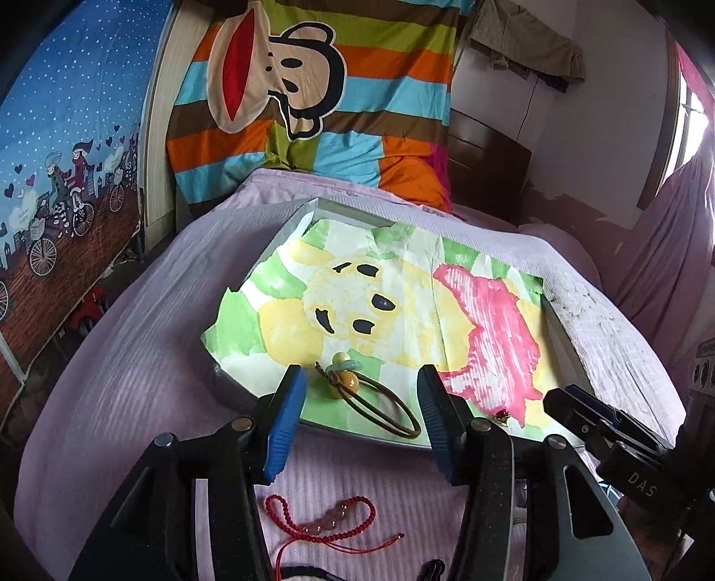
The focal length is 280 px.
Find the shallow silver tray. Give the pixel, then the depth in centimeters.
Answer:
(313,209), 29.4 centimeters

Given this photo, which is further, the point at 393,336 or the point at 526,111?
the point at 526,111

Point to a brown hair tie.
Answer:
[385,414]

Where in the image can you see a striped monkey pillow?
(313, 88)

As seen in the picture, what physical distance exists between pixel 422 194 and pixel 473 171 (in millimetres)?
608

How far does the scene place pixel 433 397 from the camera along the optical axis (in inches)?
3.70

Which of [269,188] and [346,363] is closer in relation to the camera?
[346,363]

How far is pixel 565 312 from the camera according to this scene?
0.34m

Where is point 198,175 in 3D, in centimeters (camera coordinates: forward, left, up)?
(88.8, 65.2, 51.0)

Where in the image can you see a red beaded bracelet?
(331, 522)

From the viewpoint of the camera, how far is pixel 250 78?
770mm

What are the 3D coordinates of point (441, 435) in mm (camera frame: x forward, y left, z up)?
(79, -27, -44)

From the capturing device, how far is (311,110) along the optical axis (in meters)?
0.99

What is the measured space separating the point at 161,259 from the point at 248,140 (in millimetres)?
820

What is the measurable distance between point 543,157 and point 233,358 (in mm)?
1921

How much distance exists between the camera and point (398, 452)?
14.8cm

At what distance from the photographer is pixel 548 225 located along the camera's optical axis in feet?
3.29

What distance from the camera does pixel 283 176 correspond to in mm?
883

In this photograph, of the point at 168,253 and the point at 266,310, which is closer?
the point at 266,310

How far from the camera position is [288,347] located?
17.6 cm

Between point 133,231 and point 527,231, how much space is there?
1.64 metres
